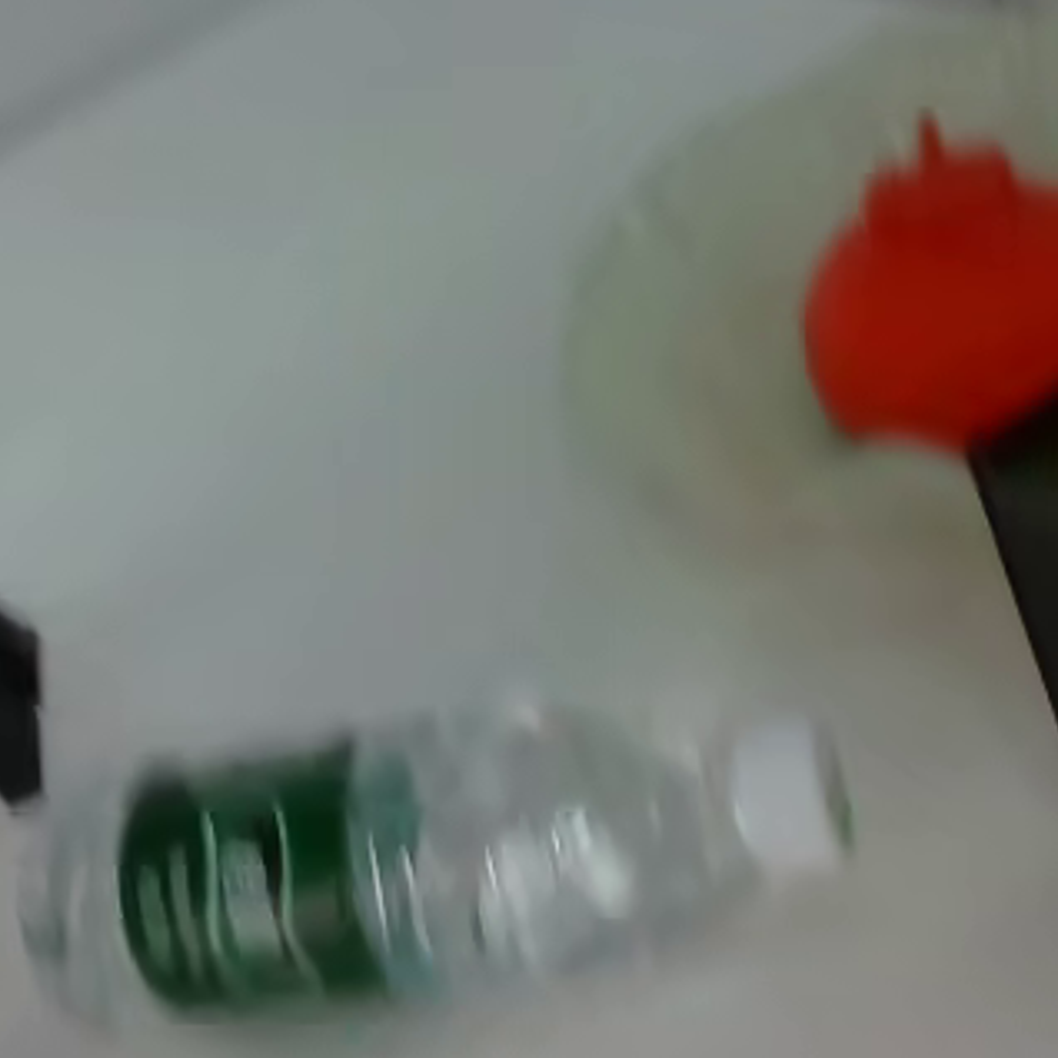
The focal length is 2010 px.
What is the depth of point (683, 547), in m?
0.535
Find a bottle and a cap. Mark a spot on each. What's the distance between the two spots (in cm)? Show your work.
Bottle: at (504, 846), depth ≈ 41.7 cm
Cap: at (793, 816), depth ≈ 39.7 cm
Difference in the image plane ≈ 5.7 cm
Depth difference = 41.7 - 39.7 = 2.0 cm
Distance = √(difference in the image plane² + depth difference²) = √(5.7² + 2.0²) = 6.0 cm
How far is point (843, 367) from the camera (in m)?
0.517
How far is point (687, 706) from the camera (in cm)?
48.5
